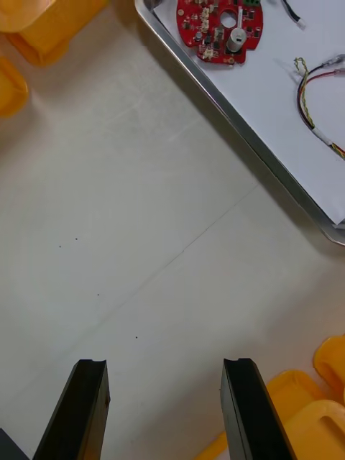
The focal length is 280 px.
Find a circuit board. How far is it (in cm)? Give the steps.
Pixel: (219, 25)
Edges: (179, 33), (261, 33)
Size in the image = 261 − 179 = 82 px
True size ≈ 8.5 cm
Depth = focal length × true size ÷ size in the image = 280 × 8.5 ÷ 82 = 29.0 cm
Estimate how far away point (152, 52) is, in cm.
29.8
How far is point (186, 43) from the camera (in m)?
0.283
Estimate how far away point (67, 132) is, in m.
0.298
